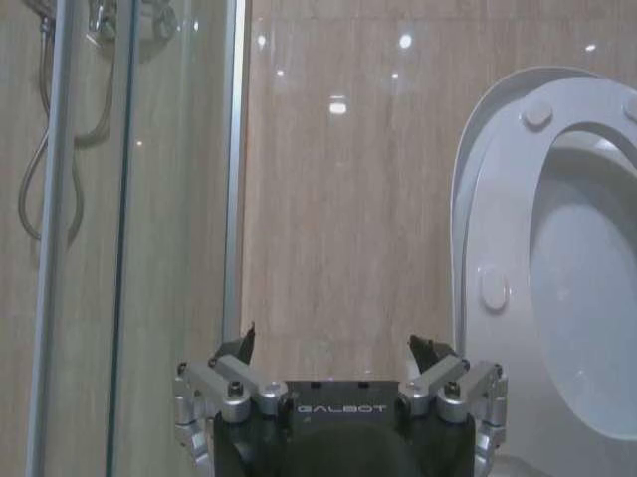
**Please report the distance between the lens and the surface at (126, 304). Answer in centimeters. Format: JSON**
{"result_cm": 39.6}

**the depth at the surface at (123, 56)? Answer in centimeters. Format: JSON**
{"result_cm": 39.1}

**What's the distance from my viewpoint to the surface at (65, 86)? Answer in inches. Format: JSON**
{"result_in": 13.2}

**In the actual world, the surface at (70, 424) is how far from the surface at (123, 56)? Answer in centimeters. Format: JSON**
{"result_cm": 31.7}

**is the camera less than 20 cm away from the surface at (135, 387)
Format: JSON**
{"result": false}

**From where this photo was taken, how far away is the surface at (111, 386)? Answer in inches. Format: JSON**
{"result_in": 14.9}

